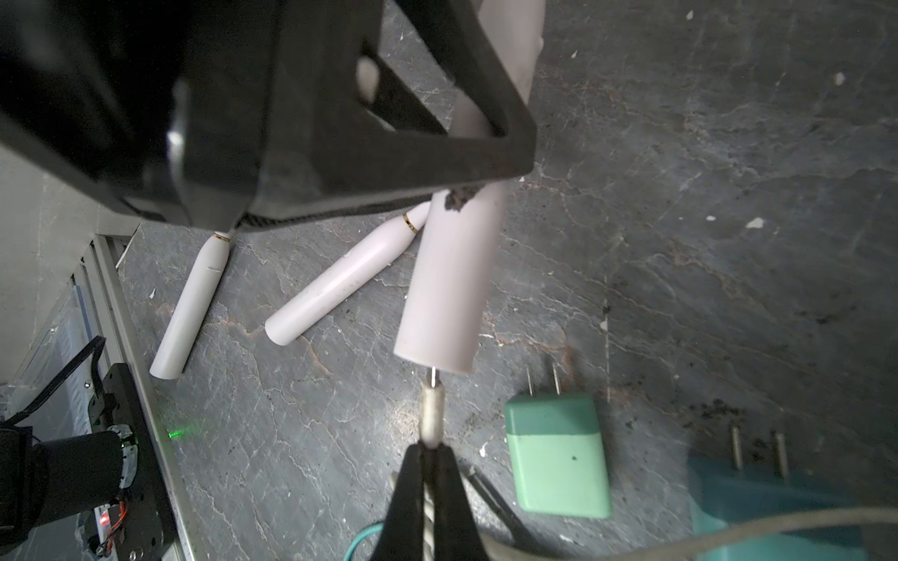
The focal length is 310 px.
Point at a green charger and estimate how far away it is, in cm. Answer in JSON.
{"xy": [556, 449], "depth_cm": 14.1}
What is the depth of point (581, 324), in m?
0.169
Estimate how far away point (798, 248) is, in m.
0.138
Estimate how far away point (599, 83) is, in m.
0.186
